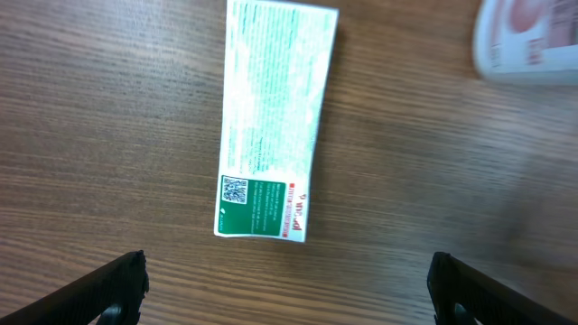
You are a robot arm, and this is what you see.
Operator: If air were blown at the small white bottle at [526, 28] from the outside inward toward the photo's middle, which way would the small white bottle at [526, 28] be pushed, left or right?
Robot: left
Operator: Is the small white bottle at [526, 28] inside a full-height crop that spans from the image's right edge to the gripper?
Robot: yes
